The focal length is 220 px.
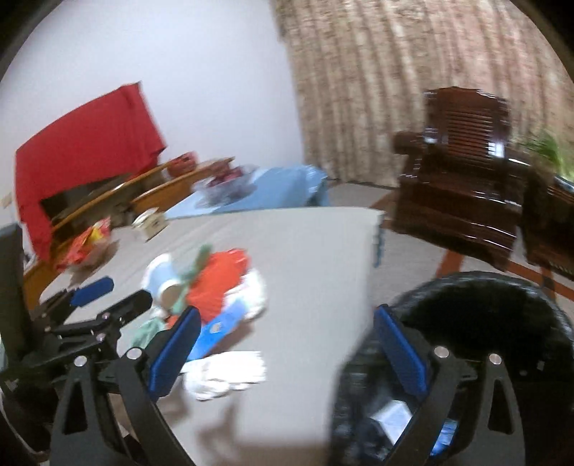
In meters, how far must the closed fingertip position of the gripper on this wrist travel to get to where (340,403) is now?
0.113

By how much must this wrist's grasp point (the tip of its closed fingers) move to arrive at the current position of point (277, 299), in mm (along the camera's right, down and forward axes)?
(-15, 45, 195)

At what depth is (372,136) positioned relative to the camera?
186.6 centimetres

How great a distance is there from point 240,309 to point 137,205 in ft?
4.327

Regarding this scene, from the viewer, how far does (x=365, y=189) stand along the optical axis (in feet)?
6.808

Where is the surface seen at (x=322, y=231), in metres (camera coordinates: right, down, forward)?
(0.077, -0.030, 0.474)

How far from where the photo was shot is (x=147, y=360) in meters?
0.062

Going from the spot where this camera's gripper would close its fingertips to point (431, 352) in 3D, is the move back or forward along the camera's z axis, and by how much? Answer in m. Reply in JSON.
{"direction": "back", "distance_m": 0.067}

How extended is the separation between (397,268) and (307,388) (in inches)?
39.06

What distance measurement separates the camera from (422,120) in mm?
1403

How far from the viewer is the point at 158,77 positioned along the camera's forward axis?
1188 millimetres

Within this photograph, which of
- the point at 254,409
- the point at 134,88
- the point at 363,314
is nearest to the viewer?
the point at 254,409

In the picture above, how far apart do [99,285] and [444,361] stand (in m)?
0.310

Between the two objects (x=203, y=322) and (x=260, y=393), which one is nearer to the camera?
(x=260, y=393)

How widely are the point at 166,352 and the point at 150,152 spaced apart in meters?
1.529

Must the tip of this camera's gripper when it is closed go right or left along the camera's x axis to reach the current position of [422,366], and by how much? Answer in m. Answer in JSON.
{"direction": "right", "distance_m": 0.047}

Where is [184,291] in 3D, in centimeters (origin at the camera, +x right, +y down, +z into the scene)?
(-15.2, 6.9, 29.8)

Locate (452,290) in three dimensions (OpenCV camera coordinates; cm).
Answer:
(21.1, 5.8, 21.8)

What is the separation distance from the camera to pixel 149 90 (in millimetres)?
1188

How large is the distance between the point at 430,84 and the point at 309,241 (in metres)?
1.866

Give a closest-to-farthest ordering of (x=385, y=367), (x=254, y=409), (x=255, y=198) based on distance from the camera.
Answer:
(x=254, y=409) < (x=385, y=367) < (x=255, y=198)

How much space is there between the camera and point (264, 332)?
0.275 m

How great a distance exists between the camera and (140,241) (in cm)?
65.2

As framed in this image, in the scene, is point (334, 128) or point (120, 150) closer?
point (120, 150)

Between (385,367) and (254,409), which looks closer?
(254,409)

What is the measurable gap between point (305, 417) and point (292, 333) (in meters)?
0.113

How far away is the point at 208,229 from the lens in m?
0.610
